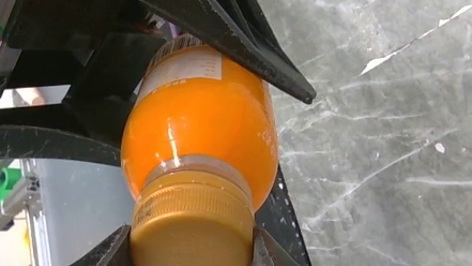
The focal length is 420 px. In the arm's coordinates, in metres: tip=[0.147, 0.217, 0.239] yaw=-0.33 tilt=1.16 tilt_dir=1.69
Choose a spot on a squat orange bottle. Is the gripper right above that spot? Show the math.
Squat orange bottle: pixel (198, 143)
Spot straight below the gripper: (422, 231)
Error right in the picture ≈ 0.006 m, ignoring height (the point only appears left of the landing spot because of the viewpoint)
Error up in the picture ≈ 0.032 m
Picture right, in the arm's axes = (cos(yaw), sin(yaw)) = (cos(-0.33), sin(-0.33)) = (0.946, -0.324)
Picture up, in the arm's axes = (-sin(yaw), cos(yaw)) = (0.324, 0.946)
Move = error right × picture right + error up × picture up = 0.006 × (0.946, -0.324) + 0.032 × (0.324, 0.946) = (0.016, 0.028) m
Target = tip + move = (0.147, 0.217) + (0.016, 0.028) = (0.163, 0.245) m
Length of the move = √(0.016² + 0.028²) = 0.032 m
Lined up (within 0.02 m)? 0.032 ≥ 0.02, so no
